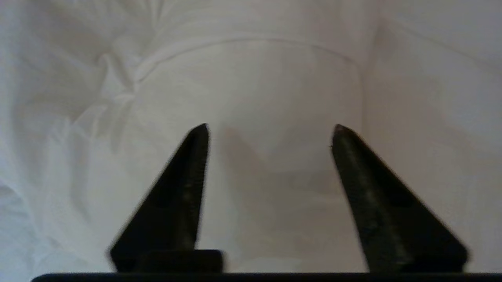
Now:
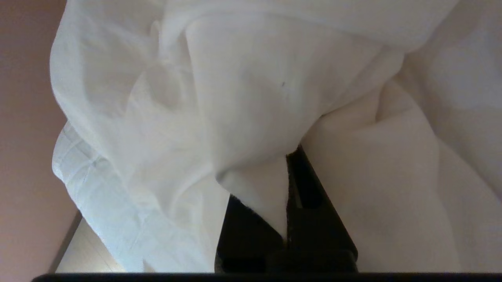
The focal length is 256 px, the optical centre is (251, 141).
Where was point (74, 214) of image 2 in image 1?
out of view
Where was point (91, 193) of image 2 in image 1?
out of view
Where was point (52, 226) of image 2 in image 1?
out of view
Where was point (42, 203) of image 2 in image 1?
out of view
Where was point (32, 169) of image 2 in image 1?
out of view
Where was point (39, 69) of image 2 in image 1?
out of view
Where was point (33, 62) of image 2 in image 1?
out of view
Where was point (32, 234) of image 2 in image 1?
out of view
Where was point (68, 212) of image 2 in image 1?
out of view
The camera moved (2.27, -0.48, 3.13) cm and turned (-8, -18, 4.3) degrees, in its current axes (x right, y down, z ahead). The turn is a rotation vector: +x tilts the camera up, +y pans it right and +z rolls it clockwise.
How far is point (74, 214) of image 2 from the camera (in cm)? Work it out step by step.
Same point in image 1: out of view, so can't triangulate
Depth by eye: about 170.1 cm
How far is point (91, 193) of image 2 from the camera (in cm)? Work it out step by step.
Same point in image 1: out of view, so can't triangulate
Depth by eye: about 64.1 cm
